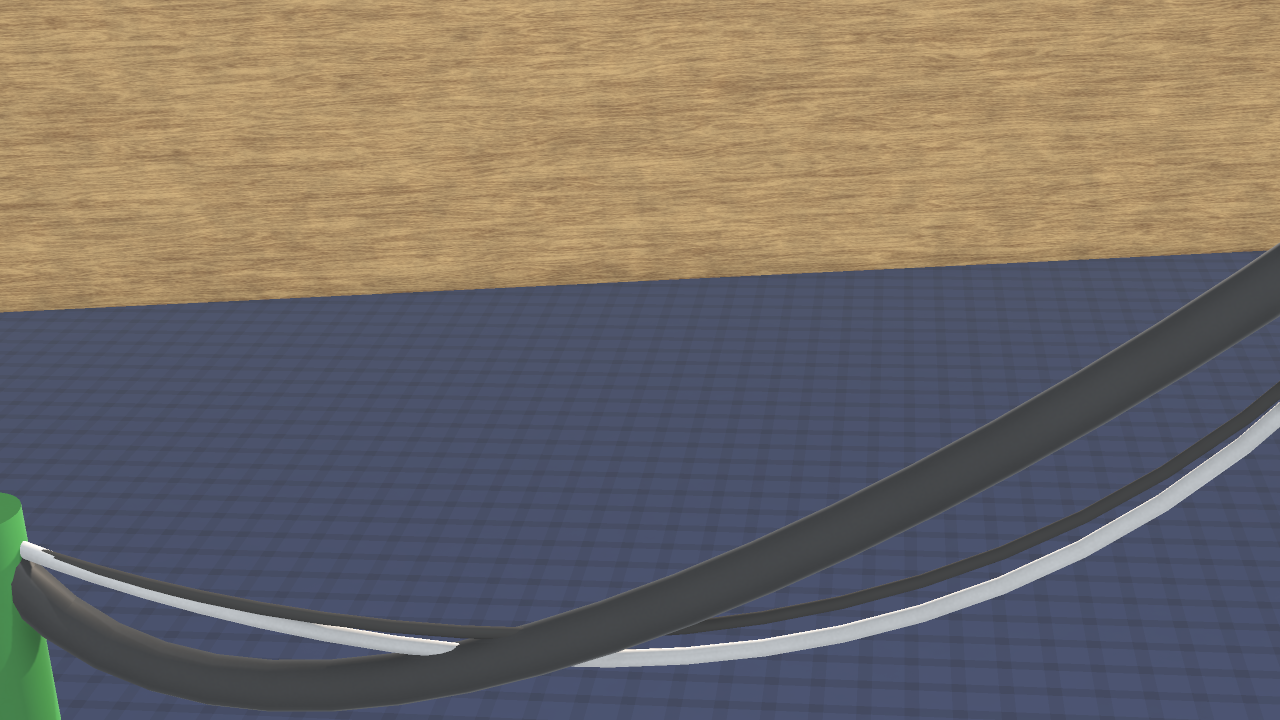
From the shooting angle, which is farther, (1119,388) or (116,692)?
(116,692)

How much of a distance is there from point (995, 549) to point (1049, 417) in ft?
0.12

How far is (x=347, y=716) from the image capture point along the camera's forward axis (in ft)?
7.08

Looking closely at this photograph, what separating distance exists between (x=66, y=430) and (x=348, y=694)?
8.814 feet

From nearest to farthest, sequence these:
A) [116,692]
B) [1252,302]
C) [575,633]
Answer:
1. [1252,302]
2. [575,633]
3. [116,692]

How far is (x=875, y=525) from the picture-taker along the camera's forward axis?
0.40 m

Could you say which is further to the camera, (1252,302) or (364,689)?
(364,689)

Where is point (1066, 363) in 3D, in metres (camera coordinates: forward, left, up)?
(3.073, -0.719, -0.006)

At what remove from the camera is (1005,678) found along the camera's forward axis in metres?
2.18

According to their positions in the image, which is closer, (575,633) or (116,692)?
(575,633)

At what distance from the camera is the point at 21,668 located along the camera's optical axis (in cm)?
43.7

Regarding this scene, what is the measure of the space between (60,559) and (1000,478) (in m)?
0.22

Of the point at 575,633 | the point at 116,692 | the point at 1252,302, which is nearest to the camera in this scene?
the point at 1252,302

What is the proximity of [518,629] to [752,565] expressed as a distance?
5.9 cm

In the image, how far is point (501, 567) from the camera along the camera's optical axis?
248.5 cm

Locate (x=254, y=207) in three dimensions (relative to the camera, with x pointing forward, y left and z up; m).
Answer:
(3.453, 0.730, 0.289)

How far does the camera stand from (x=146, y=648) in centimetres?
43.6

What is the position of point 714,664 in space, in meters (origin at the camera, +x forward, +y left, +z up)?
(2.234, -0.091, -0.373)

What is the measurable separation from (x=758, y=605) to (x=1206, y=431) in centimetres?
86.6

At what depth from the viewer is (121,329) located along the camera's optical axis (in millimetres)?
3400

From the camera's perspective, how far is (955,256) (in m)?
3.54

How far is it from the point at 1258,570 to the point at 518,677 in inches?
84.78

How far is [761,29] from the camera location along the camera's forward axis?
336.1 cm
